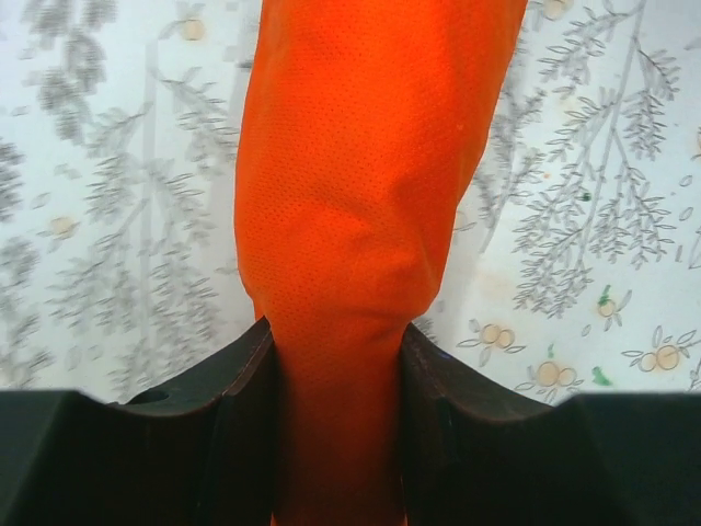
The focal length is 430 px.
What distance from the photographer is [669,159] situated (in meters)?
0.199

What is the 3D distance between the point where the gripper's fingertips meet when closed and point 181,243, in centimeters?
9.4

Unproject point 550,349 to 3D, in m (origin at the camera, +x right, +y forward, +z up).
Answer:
(0.103, 0.211, -0.040)

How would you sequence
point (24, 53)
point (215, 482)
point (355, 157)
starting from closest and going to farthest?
point (215, 482), point (355, 157), point (24, 53)

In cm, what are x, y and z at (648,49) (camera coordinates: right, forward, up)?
(13.9, 19.2, 9.8)

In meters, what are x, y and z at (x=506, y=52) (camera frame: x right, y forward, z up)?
(0.044, 0.115, 0.058)

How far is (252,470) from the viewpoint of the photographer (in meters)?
0.086

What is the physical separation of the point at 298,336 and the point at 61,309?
0.509 feet

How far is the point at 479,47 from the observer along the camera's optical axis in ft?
0.340

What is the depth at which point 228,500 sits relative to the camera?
2.81 inches

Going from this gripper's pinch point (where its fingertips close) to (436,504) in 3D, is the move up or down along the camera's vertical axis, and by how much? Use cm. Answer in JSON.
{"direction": "down", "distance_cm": 2.3}

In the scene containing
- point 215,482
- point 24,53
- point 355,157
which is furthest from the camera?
point 24,53

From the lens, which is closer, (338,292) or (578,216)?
(338,292)

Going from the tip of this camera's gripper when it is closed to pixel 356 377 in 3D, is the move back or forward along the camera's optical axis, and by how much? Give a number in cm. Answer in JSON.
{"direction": "back", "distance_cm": 4.1}

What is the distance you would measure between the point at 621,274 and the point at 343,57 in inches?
7.10

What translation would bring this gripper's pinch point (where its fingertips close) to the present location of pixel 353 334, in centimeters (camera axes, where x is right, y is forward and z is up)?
(0.4, -4.2, 0.1)

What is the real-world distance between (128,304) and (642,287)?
0.815 ft

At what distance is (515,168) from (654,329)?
4.23 inches

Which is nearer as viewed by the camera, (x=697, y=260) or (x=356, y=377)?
(x=356, y=377)

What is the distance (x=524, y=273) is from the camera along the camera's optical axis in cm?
20.5

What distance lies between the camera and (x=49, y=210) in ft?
0.646

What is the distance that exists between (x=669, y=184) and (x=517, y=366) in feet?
0.367

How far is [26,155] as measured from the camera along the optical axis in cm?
19.3

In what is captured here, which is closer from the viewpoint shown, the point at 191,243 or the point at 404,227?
the point at 404,227

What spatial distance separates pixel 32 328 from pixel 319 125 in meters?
0.187

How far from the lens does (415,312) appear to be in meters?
0.116

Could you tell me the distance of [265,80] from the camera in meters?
0.108
